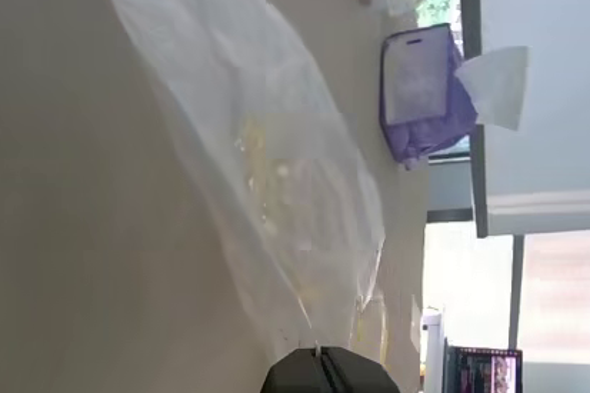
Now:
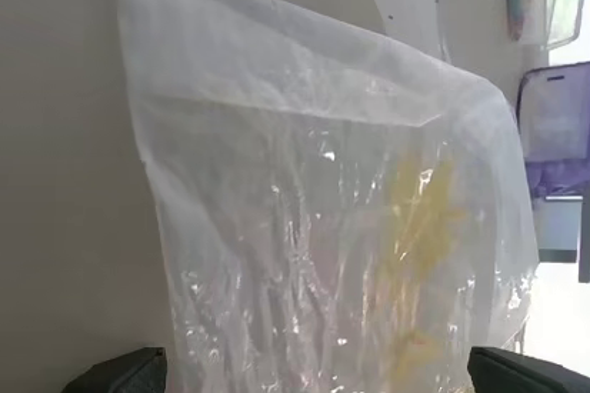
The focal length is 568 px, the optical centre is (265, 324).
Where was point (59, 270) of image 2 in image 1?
out of view
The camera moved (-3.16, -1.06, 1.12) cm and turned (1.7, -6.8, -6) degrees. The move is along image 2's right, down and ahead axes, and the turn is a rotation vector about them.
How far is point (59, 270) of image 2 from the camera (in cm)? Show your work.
Match in image 1: out of view, so can't triangulate
Depth ≈ 8.1 cm
